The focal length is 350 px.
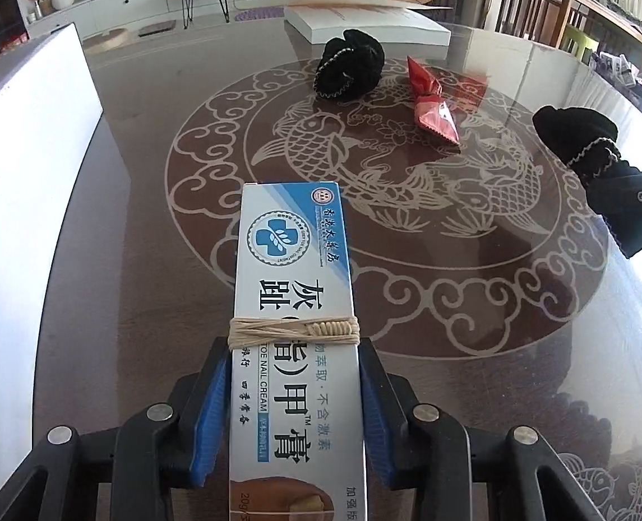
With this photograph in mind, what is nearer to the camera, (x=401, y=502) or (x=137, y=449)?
(x=137, y=449)

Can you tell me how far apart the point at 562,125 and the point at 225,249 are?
21.6 cm

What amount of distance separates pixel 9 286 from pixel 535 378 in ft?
0.879

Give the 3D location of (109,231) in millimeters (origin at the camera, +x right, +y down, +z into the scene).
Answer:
(-129, -18, 183)

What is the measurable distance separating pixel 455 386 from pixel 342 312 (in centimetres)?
7.3

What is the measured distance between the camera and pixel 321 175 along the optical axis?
0.708 ft

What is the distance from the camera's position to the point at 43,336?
0.459 feet

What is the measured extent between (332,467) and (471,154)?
0.238 m

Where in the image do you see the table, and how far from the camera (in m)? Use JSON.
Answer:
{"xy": [494, 319], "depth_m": 0.163}

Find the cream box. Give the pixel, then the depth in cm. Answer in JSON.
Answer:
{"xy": [295, 319], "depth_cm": 11.2}

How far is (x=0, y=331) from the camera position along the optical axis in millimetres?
106

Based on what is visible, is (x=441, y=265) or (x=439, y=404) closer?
(x=439, y=404)

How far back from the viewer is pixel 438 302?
0.168 m

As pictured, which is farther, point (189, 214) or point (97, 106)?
point (97, 106)

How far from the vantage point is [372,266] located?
17.8 cm

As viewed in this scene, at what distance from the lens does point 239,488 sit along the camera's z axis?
0.082 metres

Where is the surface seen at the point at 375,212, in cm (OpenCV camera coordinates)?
(3.2, -2.8, 20.0)

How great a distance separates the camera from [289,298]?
116mm

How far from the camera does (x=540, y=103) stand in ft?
1.073
